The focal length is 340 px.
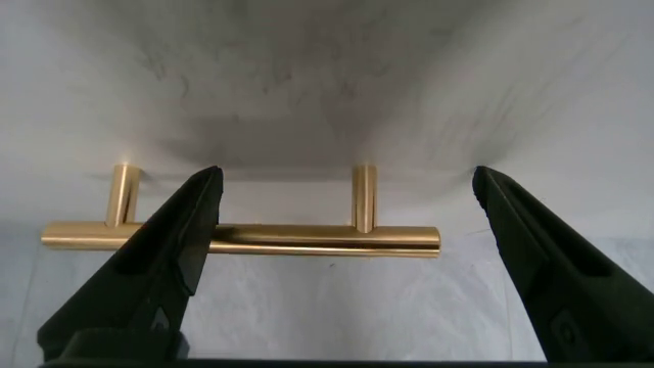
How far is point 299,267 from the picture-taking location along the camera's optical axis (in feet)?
1.796

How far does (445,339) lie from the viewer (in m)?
0.516

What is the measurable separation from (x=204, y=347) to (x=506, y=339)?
47.1 cm

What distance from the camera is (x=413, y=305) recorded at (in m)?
0.529

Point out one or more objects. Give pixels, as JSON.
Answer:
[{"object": "drawer handle", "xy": [242, 238]}]

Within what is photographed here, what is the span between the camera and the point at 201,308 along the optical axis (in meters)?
0.538

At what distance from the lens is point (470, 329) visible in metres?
0.518

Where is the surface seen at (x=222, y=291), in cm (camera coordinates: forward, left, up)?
(54.4, 16.6, -17.5)

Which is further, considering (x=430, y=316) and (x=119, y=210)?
(x=430, y=316)

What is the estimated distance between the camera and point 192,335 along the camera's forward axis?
53.0 centimetres

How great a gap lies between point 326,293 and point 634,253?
1.605ft

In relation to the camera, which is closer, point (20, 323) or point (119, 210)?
point (119, 210)

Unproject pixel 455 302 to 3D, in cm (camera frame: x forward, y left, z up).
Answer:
(52.7, -20.7, -18.7)

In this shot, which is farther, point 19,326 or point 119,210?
point 19,326

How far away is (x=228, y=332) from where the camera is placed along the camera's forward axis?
1.741 ft

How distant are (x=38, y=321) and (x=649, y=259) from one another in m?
0.995

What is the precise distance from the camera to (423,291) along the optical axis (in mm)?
532

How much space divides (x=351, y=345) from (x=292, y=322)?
0.097 metres
